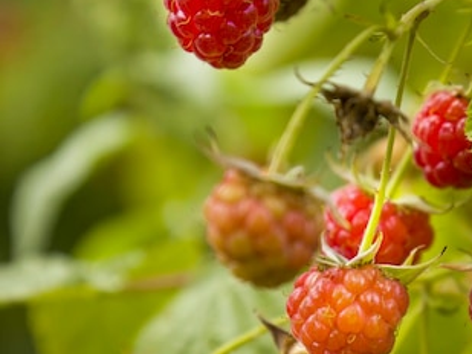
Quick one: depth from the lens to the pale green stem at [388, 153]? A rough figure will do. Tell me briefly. Maybe 33 cm.
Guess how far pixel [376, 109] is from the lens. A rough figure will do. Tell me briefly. It's roughly 34 cm from the lens.
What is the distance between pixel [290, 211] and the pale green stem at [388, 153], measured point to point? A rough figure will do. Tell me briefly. About 3 cm apart.
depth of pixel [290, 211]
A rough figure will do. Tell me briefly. 36 cm, roughly.
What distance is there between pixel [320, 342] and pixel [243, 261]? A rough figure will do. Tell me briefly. It comes to 4 cm.
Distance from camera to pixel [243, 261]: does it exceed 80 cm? No
